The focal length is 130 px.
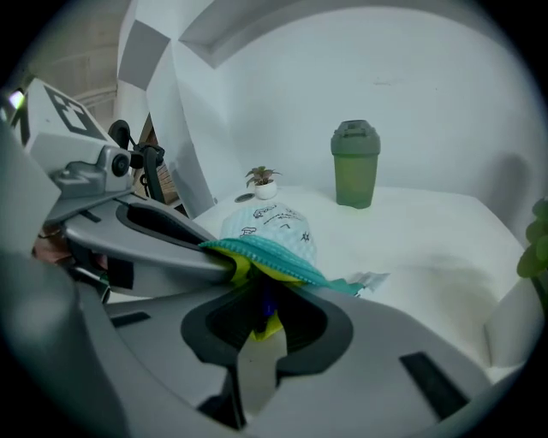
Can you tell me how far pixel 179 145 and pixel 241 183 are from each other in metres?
0.33

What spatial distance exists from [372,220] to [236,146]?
578 millimetres

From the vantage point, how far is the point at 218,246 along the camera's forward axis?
9.1 cm

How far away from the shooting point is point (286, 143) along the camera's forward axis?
0.43 m

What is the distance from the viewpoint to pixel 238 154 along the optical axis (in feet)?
1.80

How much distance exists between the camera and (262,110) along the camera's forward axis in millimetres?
397

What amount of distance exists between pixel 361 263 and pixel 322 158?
37.2cm

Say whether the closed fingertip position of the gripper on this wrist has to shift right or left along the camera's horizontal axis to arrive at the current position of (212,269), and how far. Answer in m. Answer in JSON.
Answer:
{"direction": "left", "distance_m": 0.031}

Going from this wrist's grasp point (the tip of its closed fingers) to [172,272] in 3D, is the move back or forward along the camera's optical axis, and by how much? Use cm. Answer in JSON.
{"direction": "back", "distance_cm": 5.2}

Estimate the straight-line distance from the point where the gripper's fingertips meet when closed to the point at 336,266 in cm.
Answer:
8.5

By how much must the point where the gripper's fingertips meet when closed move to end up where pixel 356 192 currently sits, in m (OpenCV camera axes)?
(0.157, -0.095, 0.102)

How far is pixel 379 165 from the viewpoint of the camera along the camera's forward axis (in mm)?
317

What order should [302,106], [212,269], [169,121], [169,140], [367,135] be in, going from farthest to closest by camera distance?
1. [169,140]
2. [169,121]
3. [302,106]
4. [367,135]
5. [212,269]

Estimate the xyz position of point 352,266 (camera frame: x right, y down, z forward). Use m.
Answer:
(0.090, 0.058, 0.130)

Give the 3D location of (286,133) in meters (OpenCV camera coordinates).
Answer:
(0.044, -0.294, 0.409)

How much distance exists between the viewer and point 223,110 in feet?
1.48

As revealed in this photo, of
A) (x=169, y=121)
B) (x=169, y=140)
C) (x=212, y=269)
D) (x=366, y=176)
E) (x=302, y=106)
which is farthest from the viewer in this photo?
(x=169, y=140)

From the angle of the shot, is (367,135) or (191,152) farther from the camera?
(191,152)

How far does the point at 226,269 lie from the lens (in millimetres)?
83

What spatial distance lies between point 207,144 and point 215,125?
0.10 metres

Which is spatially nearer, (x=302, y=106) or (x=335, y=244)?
(x=335, y=244)

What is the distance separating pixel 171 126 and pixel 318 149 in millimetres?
603

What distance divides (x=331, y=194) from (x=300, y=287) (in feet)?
0.88

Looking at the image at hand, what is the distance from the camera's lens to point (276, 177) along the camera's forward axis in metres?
0.53

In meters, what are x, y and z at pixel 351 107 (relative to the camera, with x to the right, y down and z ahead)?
(0.224, -0.315, 0.273)

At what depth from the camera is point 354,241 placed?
0.16 m
